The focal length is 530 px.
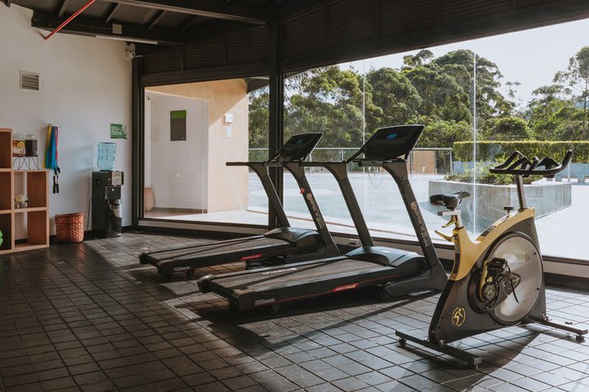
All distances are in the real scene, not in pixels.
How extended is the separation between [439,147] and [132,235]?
5003mm

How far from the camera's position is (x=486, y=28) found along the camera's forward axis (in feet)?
17.1

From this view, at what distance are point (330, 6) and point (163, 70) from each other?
3294 millimetres

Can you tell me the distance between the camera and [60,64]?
26.2ft

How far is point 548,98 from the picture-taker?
5188mm

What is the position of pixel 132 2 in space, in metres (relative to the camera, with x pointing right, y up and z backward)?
(-1.96, 2.36, -6.48)

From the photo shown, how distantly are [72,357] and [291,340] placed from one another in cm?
138

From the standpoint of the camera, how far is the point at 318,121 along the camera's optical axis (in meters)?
7.31

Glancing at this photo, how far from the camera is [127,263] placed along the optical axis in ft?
20.6

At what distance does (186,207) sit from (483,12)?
5.41 metres

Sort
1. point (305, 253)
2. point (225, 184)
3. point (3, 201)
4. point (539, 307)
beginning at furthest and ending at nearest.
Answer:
point (225, 184) > point (3, 201) > point (305, 253) > point (539, 307)

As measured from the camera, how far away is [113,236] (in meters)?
8.25

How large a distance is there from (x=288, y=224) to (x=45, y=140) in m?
4.02

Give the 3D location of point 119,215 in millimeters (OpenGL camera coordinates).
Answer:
(-2708, -298, -8281)

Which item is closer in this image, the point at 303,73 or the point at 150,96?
the point at 303,73

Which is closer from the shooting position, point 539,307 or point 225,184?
point 539,307

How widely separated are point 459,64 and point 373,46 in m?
1.04

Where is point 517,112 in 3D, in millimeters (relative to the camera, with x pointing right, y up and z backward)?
(2261, 851, -5418)

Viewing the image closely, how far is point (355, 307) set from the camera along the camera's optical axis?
175 inches

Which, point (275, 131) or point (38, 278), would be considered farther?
point (275, 131)

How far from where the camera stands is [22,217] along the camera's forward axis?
760 cm

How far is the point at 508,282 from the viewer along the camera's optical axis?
3.48 meters

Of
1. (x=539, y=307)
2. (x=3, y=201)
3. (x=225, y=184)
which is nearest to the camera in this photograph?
(x=539, y=307)
